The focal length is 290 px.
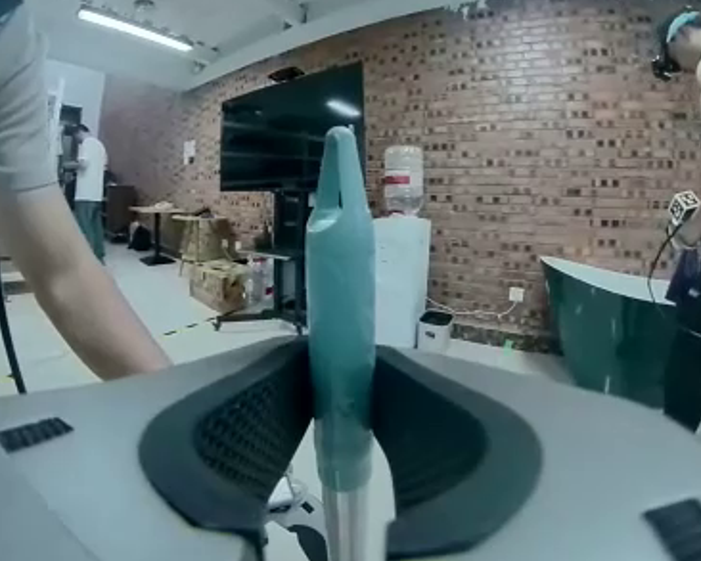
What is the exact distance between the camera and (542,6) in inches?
44.44

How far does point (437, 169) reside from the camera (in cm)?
181.0

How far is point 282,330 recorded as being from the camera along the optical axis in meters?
2.079

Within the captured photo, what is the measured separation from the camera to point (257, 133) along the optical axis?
1641 millimetres

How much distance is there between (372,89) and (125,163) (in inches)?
206.92

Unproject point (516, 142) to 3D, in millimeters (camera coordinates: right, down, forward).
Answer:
(1056, -807, 1524)

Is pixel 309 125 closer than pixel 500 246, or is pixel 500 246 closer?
pixel 309 125

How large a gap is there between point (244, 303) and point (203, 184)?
71.95 inches

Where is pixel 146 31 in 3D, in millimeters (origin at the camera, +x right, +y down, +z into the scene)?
(-1952, -2164, 1675)

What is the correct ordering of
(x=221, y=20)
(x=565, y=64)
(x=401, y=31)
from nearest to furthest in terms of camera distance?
(x=565, y=64) → (x=401, y=31) → (x=221, y=20)

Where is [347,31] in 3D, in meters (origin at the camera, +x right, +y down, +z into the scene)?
(-0.018, -2.038, 1.822)

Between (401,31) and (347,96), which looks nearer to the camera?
(347,96)

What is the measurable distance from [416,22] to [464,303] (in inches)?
82.59

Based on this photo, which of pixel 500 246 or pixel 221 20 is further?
pixel 221 20

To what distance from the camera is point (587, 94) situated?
1221mm

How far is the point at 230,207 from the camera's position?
294.5 centimetres

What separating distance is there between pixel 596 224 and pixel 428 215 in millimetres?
1080

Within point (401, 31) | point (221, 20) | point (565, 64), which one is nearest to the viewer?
point (565, 64)

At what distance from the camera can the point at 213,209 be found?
310.6 cm

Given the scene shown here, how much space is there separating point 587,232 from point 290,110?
1.951 m

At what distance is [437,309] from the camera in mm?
2059

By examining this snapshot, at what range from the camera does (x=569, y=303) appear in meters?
1.226

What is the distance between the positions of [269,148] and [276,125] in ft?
0.503
